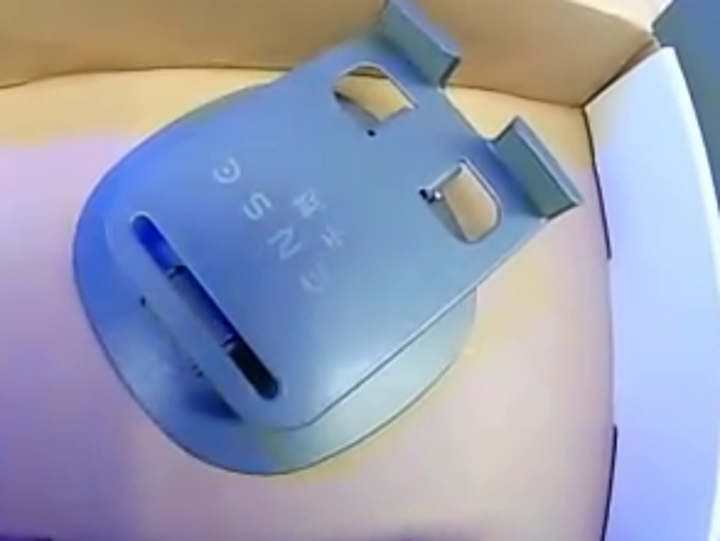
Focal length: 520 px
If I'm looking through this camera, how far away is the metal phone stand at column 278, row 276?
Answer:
The camera sees the metal phone stand at column 278, row 276 at a depth of 3.4 in.
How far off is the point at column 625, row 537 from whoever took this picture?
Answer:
From where the picture was taken, the point at column 625, row 537 is about 4.1 in away.
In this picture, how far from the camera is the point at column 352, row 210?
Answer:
The distance from the camera to the point at column 352, row 210 comes out to 3.7 in.
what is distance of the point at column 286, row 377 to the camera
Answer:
Along the camera's viewing axis, the point at column 286, row 377 is 3.3 in out.
